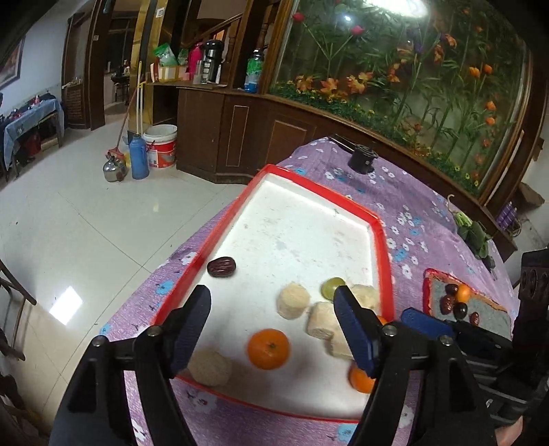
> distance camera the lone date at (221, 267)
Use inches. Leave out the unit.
7.5
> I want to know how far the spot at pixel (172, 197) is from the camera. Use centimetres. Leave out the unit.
140.6
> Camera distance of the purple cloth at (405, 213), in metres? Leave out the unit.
0.414
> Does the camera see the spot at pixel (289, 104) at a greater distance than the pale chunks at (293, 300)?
Yes.
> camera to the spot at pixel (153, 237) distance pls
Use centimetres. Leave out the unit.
113.9
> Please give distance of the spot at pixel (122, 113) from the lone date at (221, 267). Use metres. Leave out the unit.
4.125
